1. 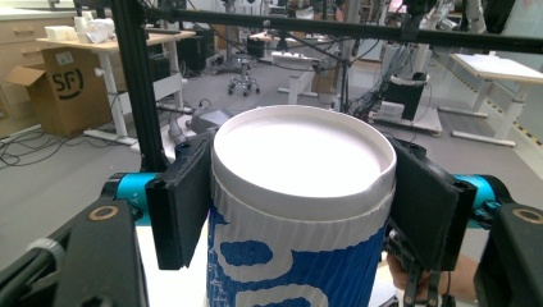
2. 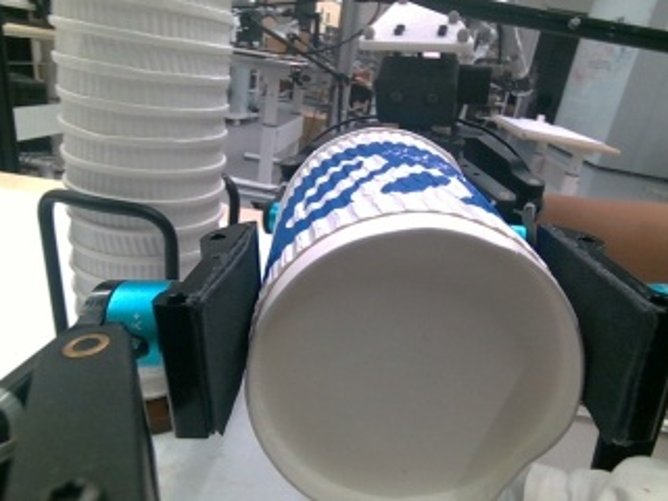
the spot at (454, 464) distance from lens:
0.08 meters
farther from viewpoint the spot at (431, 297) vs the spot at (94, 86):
the spot at (94, 86)
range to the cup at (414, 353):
0.08 meters
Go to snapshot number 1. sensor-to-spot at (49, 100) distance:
2.00 meters
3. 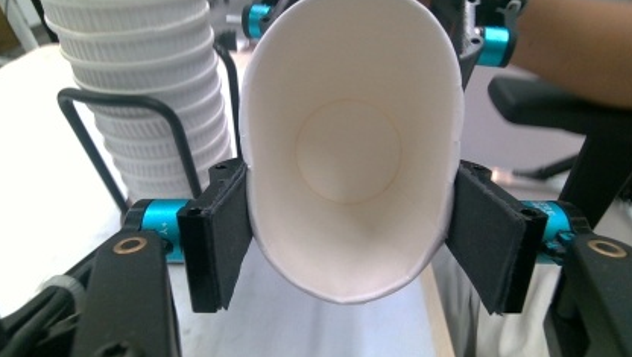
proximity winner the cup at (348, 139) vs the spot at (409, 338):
the cup at (348, 139)
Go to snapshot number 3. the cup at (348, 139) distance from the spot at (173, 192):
0.14 meters
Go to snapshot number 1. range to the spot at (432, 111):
2.96 meters
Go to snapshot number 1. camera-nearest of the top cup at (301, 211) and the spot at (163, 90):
the top cup at (301, 211)
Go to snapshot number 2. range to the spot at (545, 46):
4.49 meters
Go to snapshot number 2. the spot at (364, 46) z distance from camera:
0.21 meters
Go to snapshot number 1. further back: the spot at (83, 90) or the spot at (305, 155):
the spot at (83, 90)
